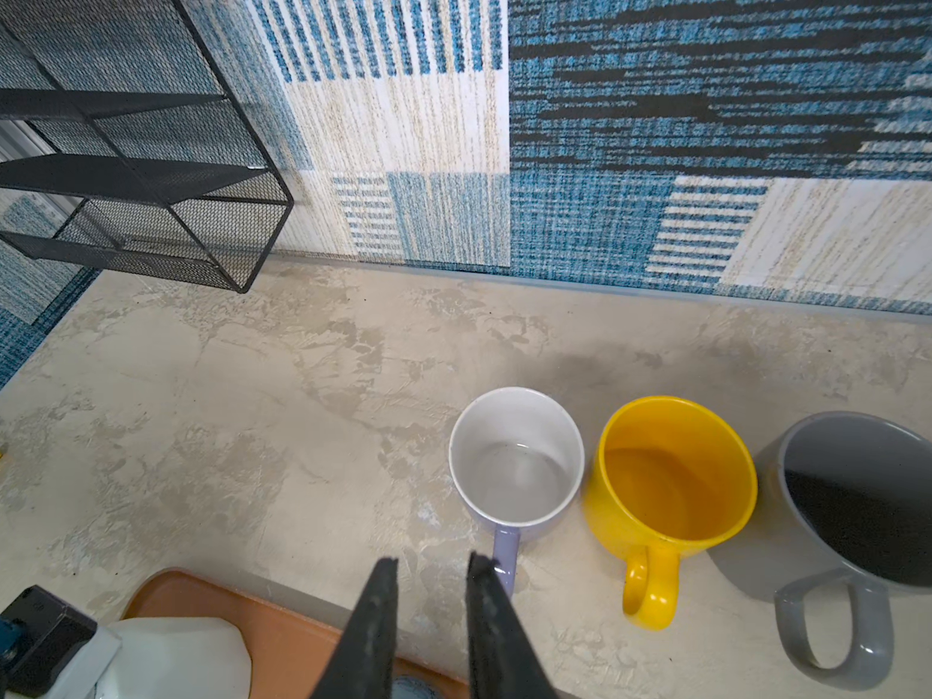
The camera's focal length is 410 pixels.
[request] Along the direction of approach, how far does the yellow mug seen at (673, 474) lie ahead of the tips?
[reply] about 0.169 metres
[request] Would the gripper have to move left or right to meet the lilac mug seen at (514, 460)?
[reply] right
[request] In the direction the gripper is pointing, how far off is the grey mug seen at (884, 504)?
[reply] about 0.103 metres
